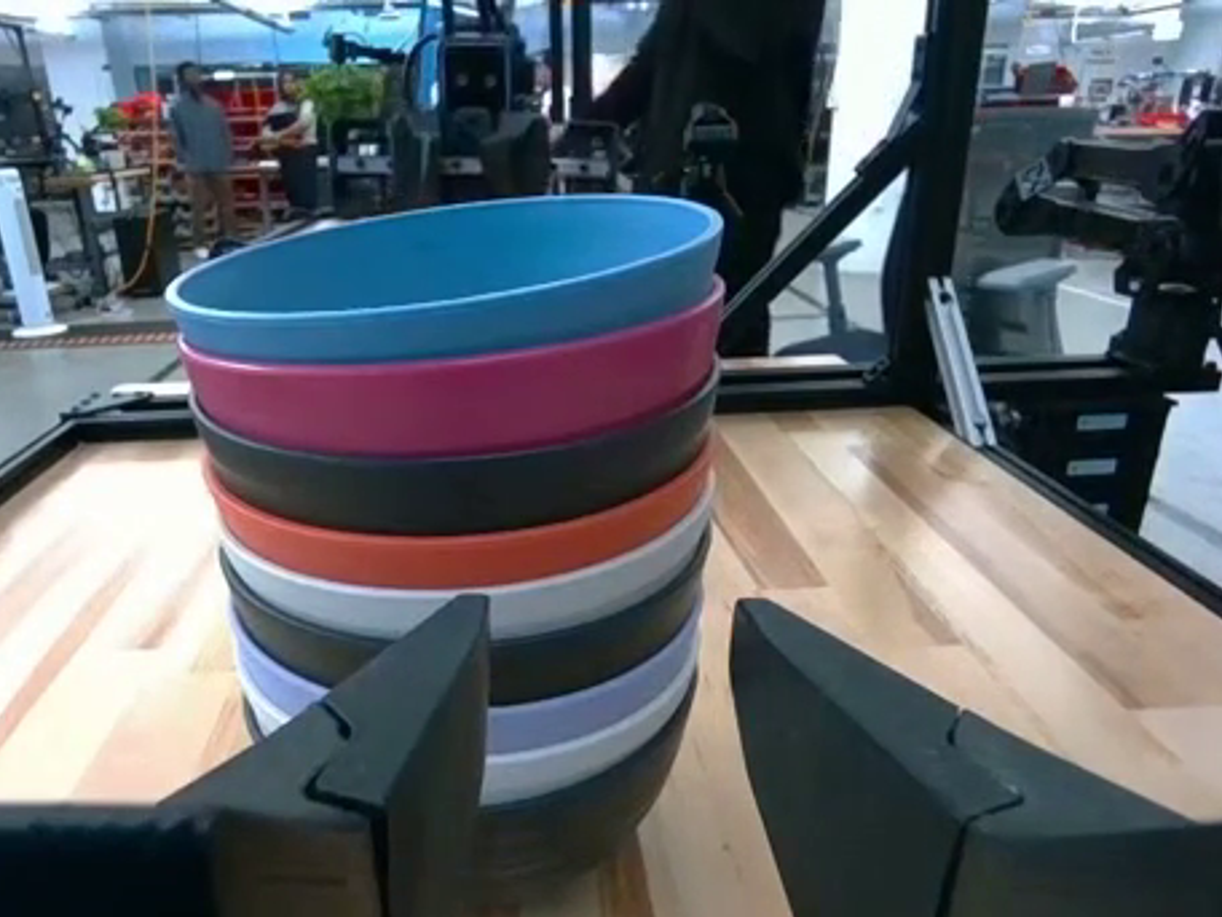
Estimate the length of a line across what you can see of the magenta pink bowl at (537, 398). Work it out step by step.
Actual span ≈ 12.0 cm
Opposite edges: (210, 413), (713, 353)
Span in the image = √((713 - 210)² + (413 - 353)²) = 507 px
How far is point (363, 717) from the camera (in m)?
0.073
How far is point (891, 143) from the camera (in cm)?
69.4
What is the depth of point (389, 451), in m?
0.184
